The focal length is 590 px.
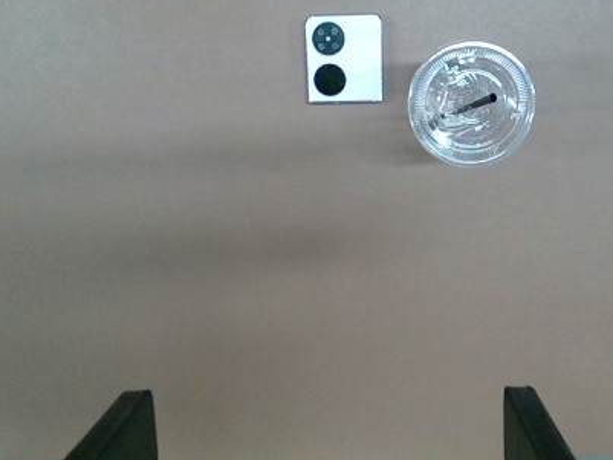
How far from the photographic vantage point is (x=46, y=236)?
2.262ft

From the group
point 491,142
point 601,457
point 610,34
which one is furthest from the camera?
point 601,457

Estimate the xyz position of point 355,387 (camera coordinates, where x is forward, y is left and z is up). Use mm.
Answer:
(689, -57, -179)

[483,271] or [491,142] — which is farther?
[483,271]

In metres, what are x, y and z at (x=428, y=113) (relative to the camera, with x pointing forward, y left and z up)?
(0.454, -0.096, 0.091)

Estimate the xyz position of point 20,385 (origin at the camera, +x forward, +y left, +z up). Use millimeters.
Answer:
(752, 336, -183)

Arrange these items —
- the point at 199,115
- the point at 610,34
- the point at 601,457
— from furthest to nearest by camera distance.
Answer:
the point at 601,457 > the point at 199,115 > the point at 610,34

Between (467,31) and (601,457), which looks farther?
(601,457)

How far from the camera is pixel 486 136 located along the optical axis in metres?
0.45

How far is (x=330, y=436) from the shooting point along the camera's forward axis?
0.71 meters

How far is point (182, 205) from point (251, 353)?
186 millimetres

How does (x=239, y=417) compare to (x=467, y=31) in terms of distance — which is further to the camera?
(x=239, y=417)

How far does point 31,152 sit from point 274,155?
26.5 centimetres

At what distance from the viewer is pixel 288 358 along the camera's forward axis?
69.0 centimetres

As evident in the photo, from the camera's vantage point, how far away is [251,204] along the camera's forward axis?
0.64 meters

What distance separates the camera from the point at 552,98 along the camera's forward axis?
1.851 ft

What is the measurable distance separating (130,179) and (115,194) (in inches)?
0.99

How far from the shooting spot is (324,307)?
26.20 inches

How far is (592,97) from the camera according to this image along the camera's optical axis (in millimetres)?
557

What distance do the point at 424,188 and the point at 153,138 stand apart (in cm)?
29.0

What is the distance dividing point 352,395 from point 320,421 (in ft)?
0.17

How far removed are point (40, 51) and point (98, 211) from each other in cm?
17.8

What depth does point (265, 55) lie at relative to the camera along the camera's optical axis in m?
0.59
